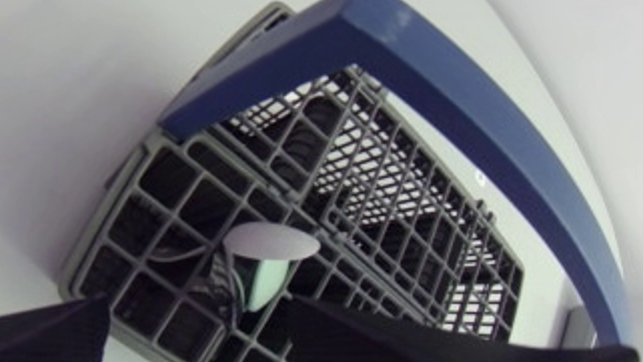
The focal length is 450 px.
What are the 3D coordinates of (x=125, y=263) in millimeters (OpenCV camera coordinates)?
(-60, 26, 130)

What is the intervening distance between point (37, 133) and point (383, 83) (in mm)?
217

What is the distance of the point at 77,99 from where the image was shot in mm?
238

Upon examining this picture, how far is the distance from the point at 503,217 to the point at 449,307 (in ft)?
0.972

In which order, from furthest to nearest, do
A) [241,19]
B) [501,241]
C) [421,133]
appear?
[421,133] > [241,19] > [501,241]

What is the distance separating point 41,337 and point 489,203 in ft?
1.513

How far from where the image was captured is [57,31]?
0.776ft

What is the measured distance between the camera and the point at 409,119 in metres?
0.407

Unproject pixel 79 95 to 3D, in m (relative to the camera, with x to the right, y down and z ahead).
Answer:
(-0.142, -0.053, 0.239)

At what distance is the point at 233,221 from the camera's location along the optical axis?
15.3 centimetres

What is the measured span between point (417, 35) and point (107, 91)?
22.2 cm

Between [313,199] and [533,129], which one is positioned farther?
[313,199]

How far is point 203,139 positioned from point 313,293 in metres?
0.070

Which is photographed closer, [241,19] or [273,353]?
[273,353]

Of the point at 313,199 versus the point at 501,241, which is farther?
the point at 501,241

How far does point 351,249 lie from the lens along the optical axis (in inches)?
7.06

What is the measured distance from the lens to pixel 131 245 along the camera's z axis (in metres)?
0.133

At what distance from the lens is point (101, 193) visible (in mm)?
237

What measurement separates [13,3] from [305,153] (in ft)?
0.698

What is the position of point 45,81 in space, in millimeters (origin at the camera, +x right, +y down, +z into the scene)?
(-160, -62, 228)

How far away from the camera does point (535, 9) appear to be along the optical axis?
560 millimetres

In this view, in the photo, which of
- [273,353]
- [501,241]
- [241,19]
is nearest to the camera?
[273,353]

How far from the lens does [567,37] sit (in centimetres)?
56.4
